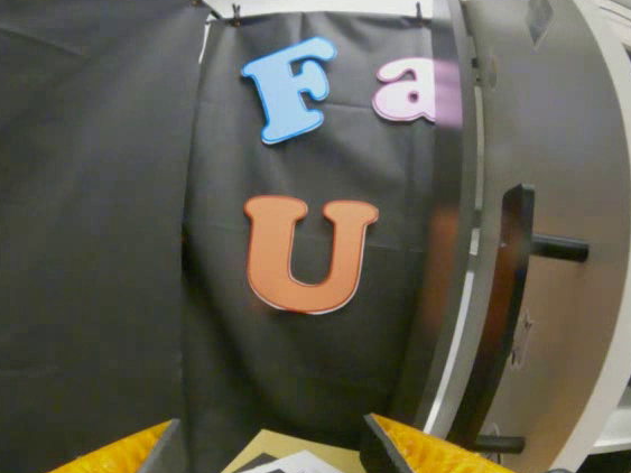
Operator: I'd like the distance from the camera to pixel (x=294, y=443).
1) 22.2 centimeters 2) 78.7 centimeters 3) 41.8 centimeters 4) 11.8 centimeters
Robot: 2)
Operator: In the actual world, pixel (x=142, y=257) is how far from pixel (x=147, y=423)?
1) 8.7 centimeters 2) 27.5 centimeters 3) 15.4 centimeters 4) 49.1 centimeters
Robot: 4)
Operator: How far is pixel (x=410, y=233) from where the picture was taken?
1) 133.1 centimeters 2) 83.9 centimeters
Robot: 2)
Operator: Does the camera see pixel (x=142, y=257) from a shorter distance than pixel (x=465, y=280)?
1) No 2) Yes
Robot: 1)
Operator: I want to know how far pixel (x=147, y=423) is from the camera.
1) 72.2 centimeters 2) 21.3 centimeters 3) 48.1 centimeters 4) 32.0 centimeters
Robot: 1)
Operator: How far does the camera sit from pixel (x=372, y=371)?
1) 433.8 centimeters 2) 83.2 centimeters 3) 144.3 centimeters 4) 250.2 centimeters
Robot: 2)
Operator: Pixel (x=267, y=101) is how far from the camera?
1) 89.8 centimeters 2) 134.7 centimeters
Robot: 1)
